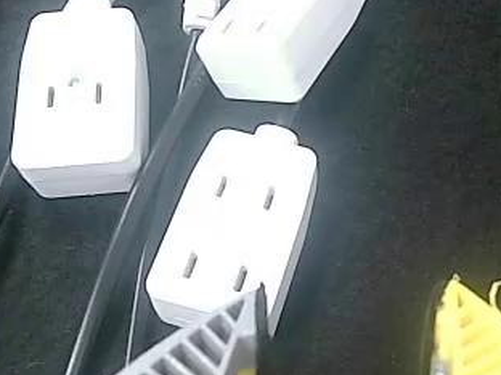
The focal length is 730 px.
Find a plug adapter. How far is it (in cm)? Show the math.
Location: (236, 229)
Endpoints: (177, 210), (301, 249)
Size in pixels = √((301 − 177)² + (249 − 210)²) = 130 px
Physical size ≈ 3.0 cm
Depth = focal length × physical size / size in pixels = 730 × 3.0 / 130 = 16.8 cm
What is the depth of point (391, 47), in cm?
22.5
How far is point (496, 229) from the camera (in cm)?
19.6
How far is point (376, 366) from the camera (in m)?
0.177
